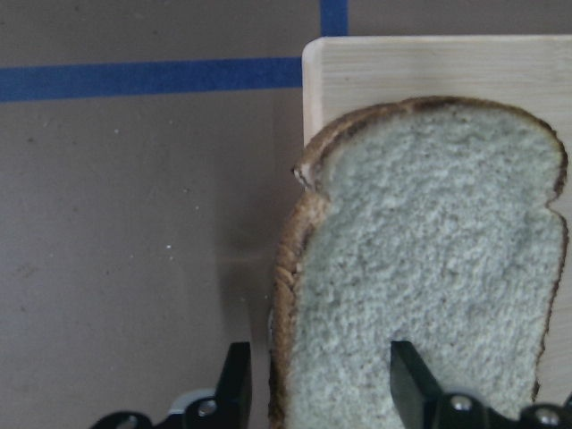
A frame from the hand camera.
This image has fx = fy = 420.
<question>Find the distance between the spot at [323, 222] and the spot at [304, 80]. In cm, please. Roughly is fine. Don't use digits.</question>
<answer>Five centimetres</answer>
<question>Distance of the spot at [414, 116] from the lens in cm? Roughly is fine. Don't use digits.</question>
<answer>Thirteen centimetres</answer>
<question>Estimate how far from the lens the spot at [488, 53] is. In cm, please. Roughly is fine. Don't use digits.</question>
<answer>Fifteen centimetres</answer>
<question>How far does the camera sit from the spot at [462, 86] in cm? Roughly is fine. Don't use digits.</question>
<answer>Fifteen centimetres</answer>
